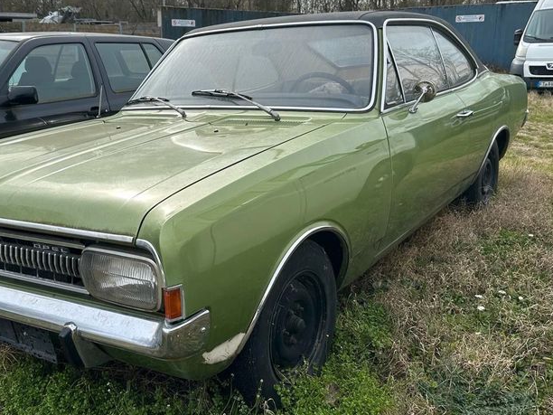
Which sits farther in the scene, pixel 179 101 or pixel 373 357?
pixel 179 101

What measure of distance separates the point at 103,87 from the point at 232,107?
7.99ft

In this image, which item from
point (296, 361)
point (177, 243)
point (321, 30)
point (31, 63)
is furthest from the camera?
point (31, 63)

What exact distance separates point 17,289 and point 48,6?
43.5m

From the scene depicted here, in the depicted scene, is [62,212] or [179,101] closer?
[62,212]

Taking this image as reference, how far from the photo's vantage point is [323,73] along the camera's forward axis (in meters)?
3.12

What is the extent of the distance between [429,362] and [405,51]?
1875mm

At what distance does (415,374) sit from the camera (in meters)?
2.62

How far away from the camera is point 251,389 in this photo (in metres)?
2.26

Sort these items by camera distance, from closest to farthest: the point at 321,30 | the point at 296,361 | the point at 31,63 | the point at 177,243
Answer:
the point at 177,243, the point at 296,361, the point at 321,30, the point at 31,63

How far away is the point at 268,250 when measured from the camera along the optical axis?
6.83 feet

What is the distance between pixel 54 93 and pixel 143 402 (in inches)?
127

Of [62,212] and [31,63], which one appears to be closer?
[62,212]

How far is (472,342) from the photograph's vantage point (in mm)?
2857

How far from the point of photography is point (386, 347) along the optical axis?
282 centimetres

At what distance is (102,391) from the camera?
2476 millimetres

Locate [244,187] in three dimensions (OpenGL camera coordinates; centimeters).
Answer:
(-12, 7, -203)

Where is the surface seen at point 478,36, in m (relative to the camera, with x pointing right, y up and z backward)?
(6.64, 5.65, -18.64)

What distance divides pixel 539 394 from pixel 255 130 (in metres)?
1.74

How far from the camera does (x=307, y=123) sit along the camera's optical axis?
9.20ft

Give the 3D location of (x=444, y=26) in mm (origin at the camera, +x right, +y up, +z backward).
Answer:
(1294, 1403, -4356)

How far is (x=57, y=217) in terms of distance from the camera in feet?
6.19

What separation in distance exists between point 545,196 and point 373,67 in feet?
9.38
